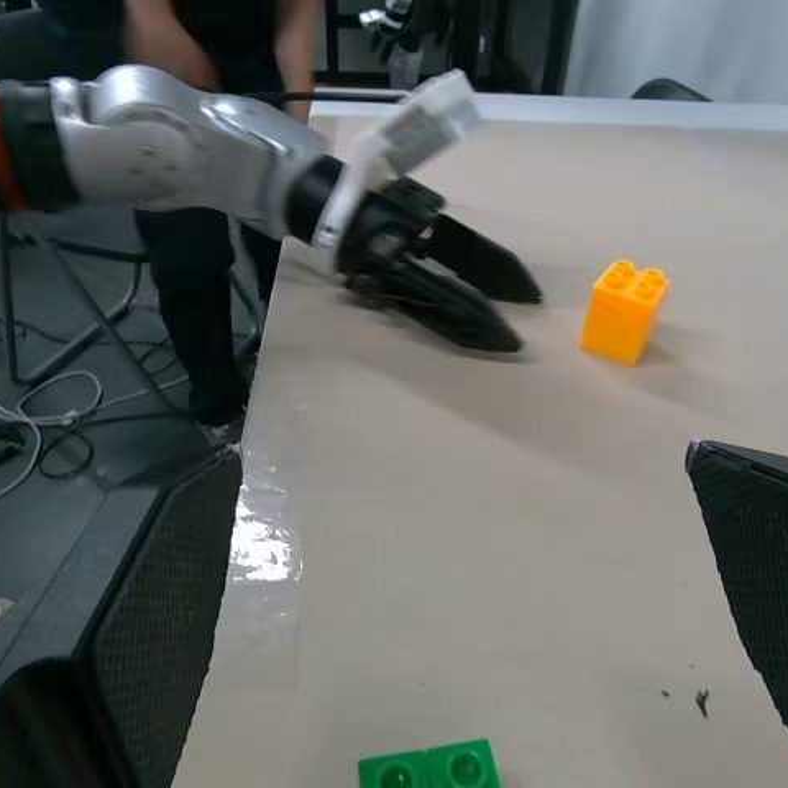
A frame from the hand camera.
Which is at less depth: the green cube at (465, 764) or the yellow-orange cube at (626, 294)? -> green cube
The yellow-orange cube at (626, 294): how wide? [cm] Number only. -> 3.1
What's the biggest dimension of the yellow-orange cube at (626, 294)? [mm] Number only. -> 45
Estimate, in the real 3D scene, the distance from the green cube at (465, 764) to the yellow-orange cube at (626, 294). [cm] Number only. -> 22.6
